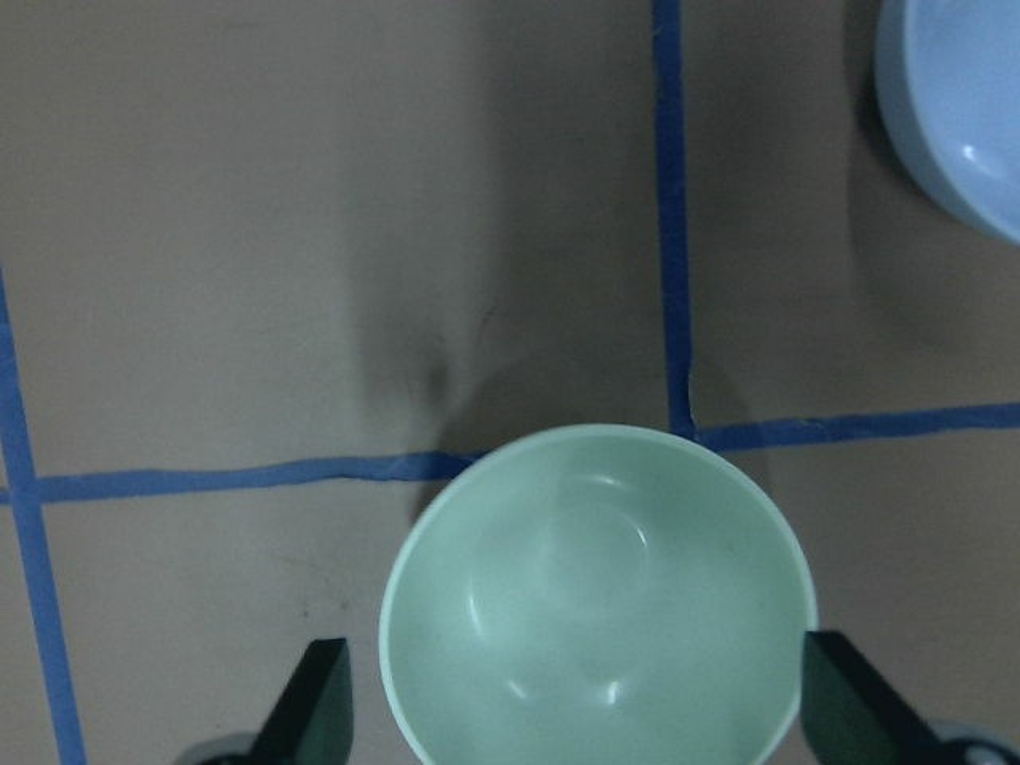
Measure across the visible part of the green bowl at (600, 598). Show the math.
True size: about 13.3 cm
Edges: (384, 595), (813, 595)
Size in the image = 813 - 384 = 429 px
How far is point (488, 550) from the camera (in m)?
0.261
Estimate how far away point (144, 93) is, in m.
0.248
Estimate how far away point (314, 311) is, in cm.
26.2
